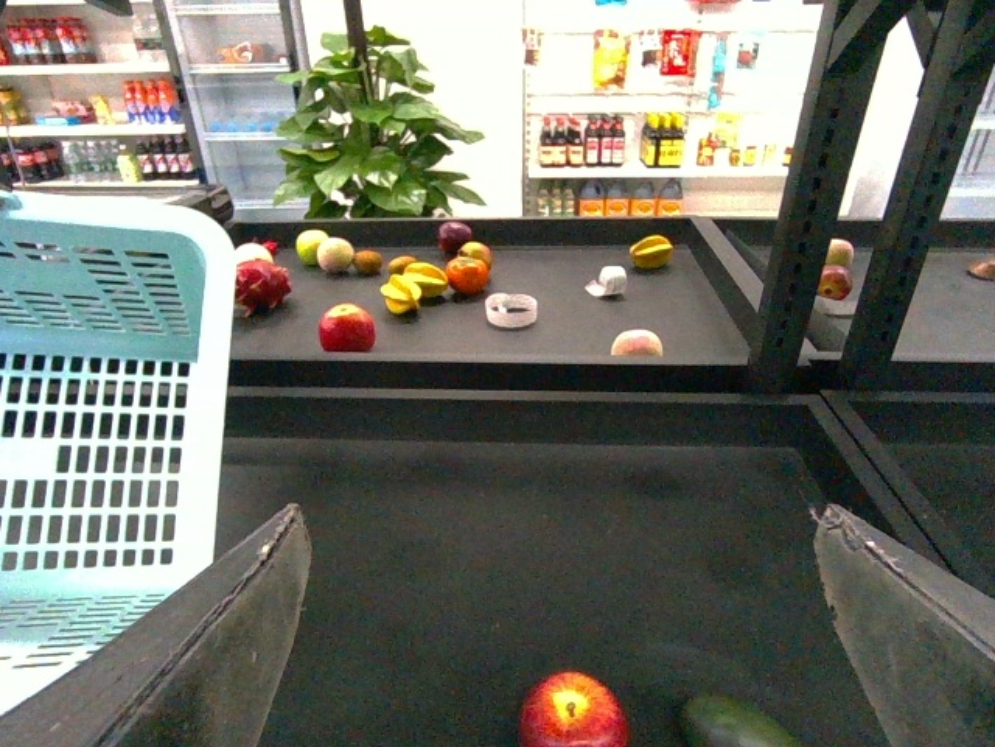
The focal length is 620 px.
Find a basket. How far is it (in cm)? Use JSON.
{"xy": [115, 284], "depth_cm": 41.9}
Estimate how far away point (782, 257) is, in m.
0.723
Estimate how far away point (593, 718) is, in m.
0.441
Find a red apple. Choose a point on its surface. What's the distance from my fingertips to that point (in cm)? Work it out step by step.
Where the fingertips would meet: at (547, 520), depth ≈ 10.0 cm
Red apple: at (571, 711), depth ≈ 44.6 cm
Ahead = object depth - fingertip depth = 44.6 - 10.0 = 34.6 cm
Right of the fingertips ≈ 4.5 cm
Down from the fingertips ≈ 21.8 cm
Straight-line distance = √(ahead² + right² + down²) = √(34.6² + 4.5² + 21.8²) = 41.1 cm
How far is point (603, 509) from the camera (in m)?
0.712
